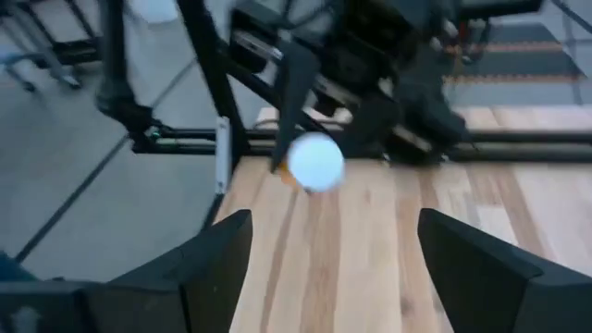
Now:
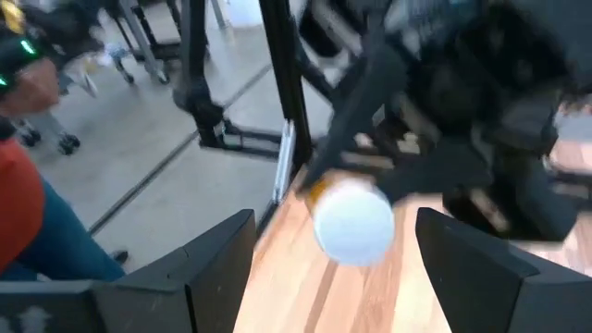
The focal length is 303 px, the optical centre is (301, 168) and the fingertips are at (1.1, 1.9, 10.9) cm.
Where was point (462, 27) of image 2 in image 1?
[342, 17]
